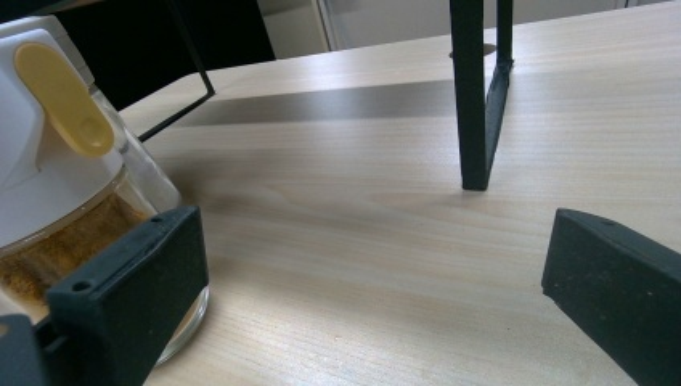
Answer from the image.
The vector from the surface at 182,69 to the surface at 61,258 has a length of 150.7cm.
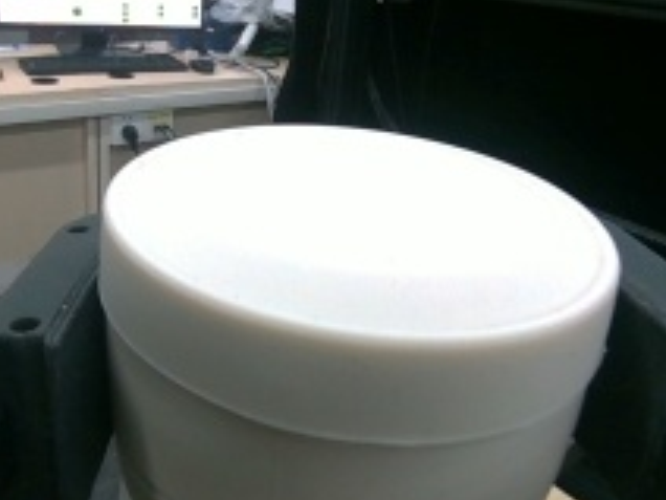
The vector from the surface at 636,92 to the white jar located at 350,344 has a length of 117.0cm.
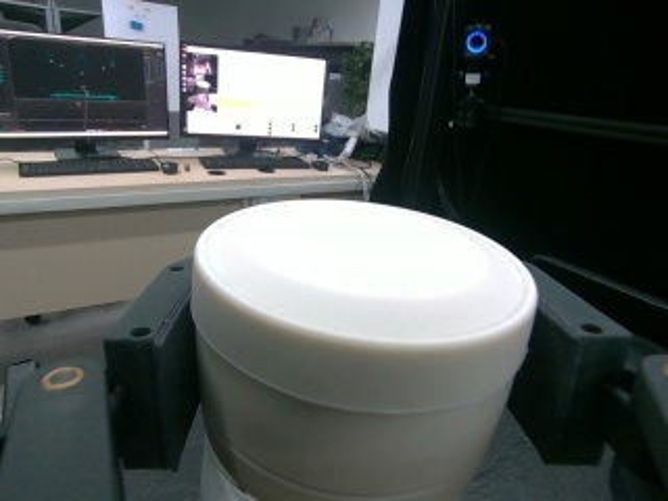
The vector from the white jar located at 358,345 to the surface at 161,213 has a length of 142.2cm.
